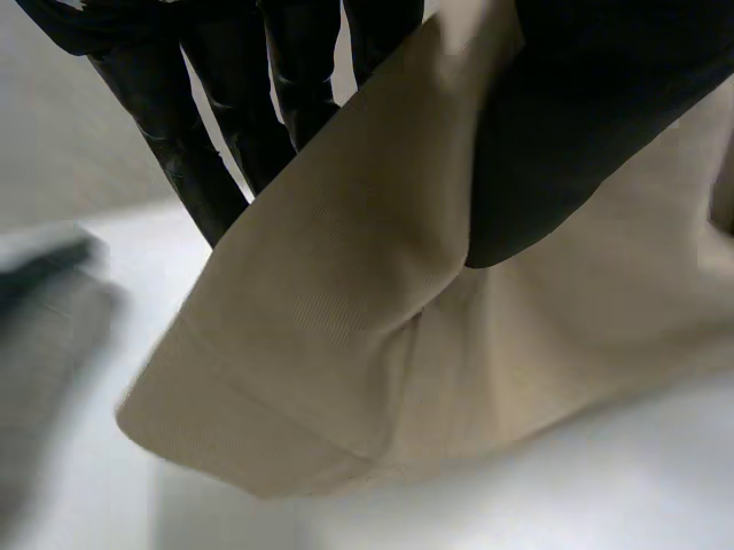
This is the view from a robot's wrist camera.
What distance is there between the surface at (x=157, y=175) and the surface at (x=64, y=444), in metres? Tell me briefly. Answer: Close to 0.461 m.
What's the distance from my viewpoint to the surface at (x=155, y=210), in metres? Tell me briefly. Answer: Its depth is about 0.587 m.
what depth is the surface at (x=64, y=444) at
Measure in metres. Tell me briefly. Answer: The depth is 0.235 m.
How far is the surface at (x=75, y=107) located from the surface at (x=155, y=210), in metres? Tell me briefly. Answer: About 0.151 m apart.
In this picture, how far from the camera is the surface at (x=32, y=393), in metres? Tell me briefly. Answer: About 0.238 m.
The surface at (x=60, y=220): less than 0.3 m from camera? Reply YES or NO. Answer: NO
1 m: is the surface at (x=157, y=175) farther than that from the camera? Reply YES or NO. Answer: NO
